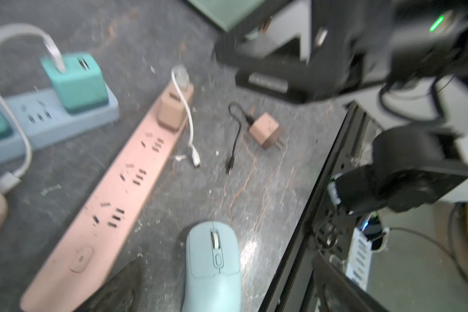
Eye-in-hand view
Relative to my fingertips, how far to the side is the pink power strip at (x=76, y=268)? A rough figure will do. My estimate is 5 inches to the left.
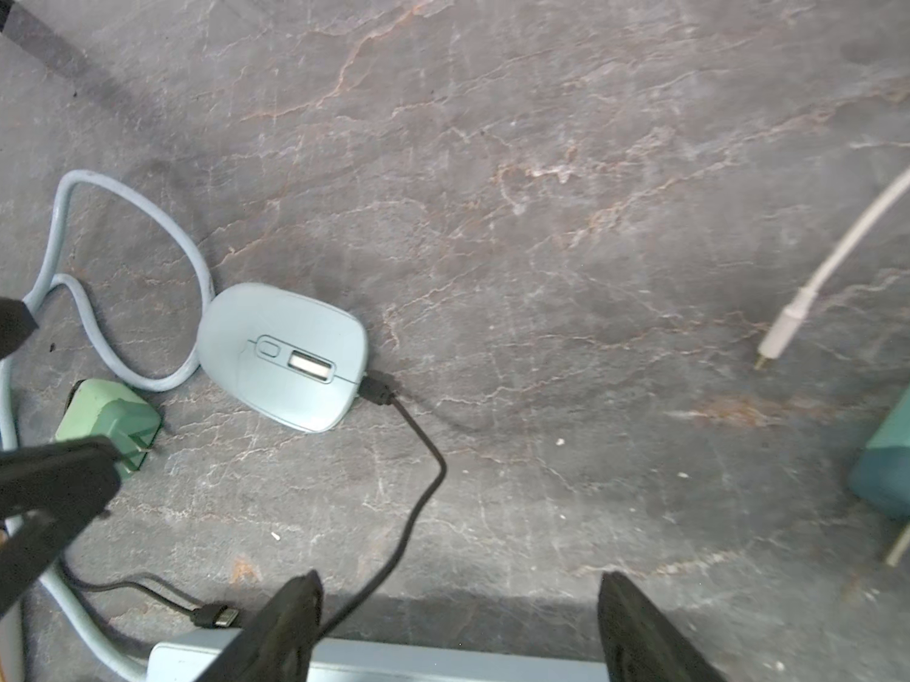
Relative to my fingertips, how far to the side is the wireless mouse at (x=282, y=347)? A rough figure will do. My estimate is 3 inches to the left.
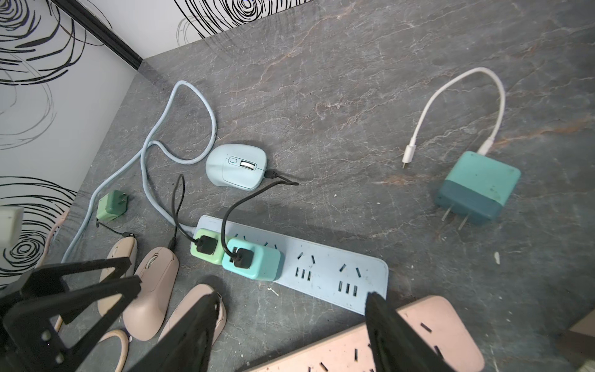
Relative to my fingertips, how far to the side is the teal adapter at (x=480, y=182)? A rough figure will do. My estimate is 6 inches to the right.
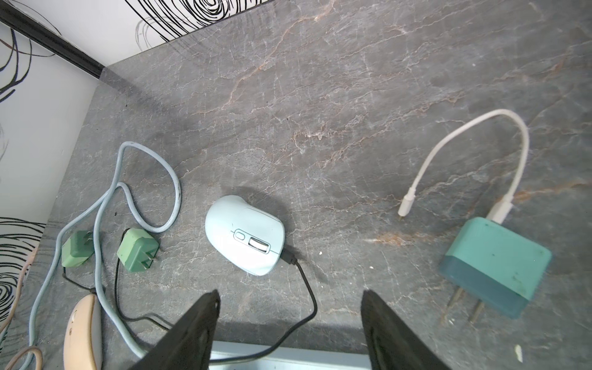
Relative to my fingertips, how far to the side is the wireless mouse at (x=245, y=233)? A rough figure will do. My estimate is 2 inches to the left.
